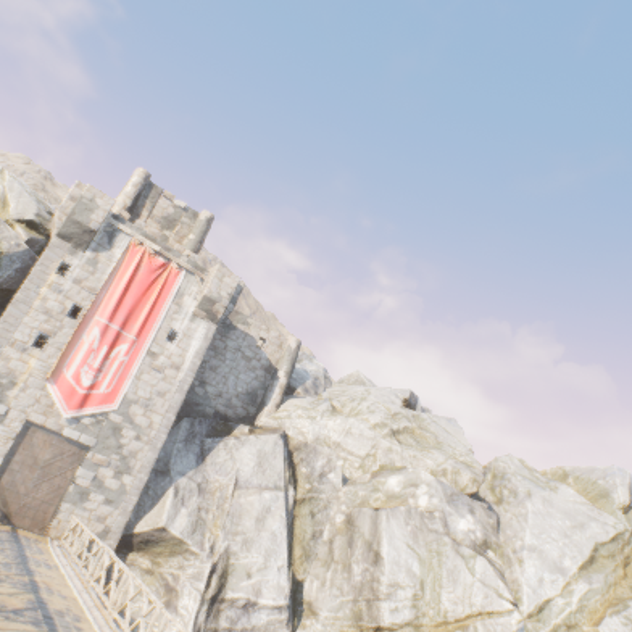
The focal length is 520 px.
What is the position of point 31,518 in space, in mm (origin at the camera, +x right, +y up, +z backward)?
(-12075, -8546, -21692)

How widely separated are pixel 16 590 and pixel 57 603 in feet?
3.55

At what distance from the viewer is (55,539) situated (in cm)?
2194

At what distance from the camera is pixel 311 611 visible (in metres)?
24.0

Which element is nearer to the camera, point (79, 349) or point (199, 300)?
point (79, 349)

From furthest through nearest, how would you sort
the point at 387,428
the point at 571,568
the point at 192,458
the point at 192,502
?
the point at 387,428
the point at 192,458
the point at 192,502
the point at 571,568

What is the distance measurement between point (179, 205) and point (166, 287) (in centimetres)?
896

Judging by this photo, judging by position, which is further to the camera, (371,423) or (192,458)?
(371,423)

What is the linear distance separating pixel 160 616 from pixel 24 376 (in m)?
11.9

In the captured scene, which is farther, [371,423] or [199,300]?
[371,423]

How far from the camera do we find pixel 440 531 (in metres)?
24.9

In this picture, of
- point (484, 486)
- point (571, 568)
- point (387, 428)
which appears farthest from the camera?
point (387, 428)

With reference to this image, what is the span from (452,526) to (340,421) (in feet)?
27.7

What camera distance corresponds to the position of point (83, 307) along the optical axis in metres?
23.8

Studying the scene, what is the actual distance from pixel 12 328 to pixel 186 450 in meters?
10.7

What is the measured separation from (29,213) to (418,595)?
2625cm

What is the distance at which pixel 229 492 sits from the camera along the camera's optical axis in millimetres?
26643

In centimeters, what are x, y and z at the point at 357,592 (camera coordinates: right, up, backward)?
(179, -1242, -2380)

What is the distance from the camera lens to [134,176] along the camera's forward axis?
31.0 metres

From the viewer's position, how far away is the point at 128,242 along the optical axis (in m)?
25.4

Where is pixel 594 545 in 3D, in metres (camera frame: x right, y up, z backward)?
(12.49, -10.34, -24.22)

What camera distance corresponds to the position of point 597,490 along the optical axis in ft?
89.7

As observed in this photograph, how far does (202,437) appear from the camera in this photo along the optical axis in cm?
2856
